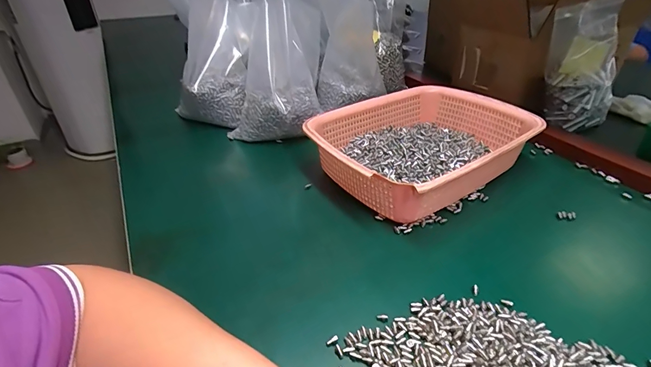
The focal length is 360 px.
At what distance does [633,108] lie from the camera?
0.652 metres

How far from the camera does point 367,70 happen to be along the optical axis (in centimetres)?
62.1

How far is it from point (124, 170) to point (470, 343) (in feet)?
1.930

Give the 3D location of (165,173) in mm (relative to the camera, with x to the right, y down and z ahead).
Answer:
(-285, -18, 637)

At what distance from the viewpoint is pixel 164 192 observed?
26.01 inches

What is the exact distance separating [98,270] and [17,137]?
2617 millimetres

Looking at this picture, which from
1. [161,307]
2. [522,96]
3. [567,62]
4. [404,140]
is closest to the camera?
[161,307]

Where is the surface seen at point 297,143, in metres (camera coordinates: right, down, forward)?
(-0.046, -0.066, 0.582)

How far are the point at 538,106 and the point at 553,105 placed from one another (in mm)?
33

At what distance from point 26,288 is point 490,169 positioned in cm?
46.2

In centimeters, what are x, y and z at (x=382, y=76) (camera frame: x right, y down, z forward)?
(11.2, -21.1, 70.4)

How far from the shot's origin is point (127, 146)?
0.587 meters

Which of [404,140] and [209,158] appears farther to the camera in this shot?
[209,158]

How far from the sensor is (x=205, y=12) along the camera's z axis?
1.785 feet

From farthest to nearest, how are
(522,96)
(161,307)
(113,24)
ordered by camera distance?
(113,24) → (522,96) → (161,307)

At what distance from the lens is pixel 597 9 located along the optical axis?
0.560 metres

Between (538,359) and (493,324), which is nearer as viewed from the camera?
(538,359)

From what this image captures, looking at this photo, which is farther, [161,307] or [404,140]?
[404,140]

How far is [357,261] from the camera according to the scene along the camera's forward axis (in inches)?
23.02

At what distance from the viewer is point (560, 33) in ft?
1.828

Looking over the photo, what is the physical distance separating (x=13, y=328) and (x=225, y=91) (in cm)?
45.7

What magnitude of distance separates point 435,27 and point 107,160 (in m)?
2.078

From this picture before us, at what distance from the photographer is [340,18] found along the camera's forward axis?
558mm
